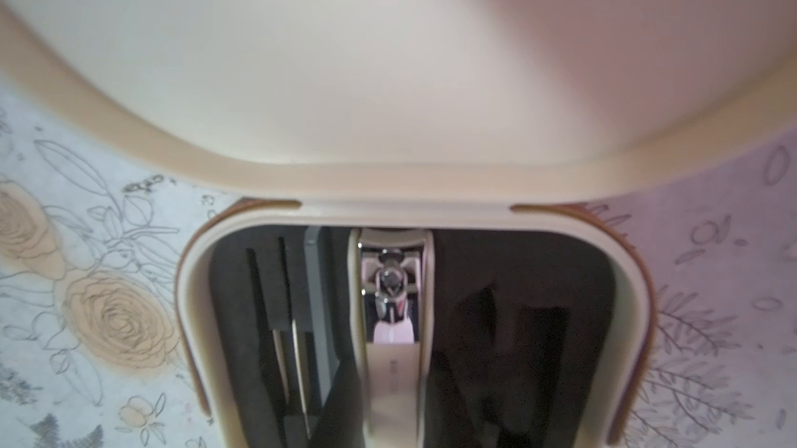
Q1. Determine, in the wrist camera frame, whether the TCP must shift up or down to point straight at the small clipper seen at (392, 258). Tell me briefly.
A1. Go up.

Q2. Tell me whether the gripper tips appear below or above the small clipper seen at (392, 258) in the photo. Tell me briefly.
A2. In the photo, the gripper tips are below the small clipper seen at (392, 258).

